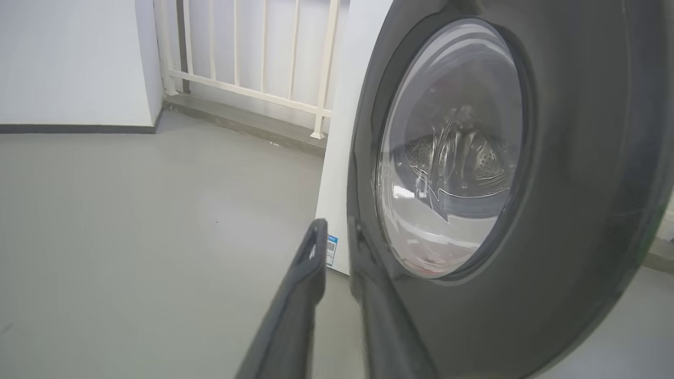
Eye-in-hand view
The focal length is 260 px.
- What's the 3D distance the spot at <205, 240> to the spot at <354, 42>?
[a] 685 mm
[b] 984 mm
[c] 332 mm
[d] 477 mm
- [a]
- Tell me which of the spot at <266, 238> and the spot at <194, 136> is more distant from the lens.
[a] the spot at <266, 238>
[b] the spot at <194, 136>
- [b]
- Depth estimate for the spot at <205, 240>, please.
[a] 381 mm
[b] 776 mm
[c] 544 mm
- [b]
- Which lies at a shorter distance from the camera: the spot at <354, 42> or the spot at <262, 143>?
[a] the spot at <354, 42>
[b] the spot at <262, 143>
- [a]
- What's the spatial distance between the spot at <261, 196> and the spot at <266, 238>?
[a] 127 mm
[b] 250 mm
- [b]
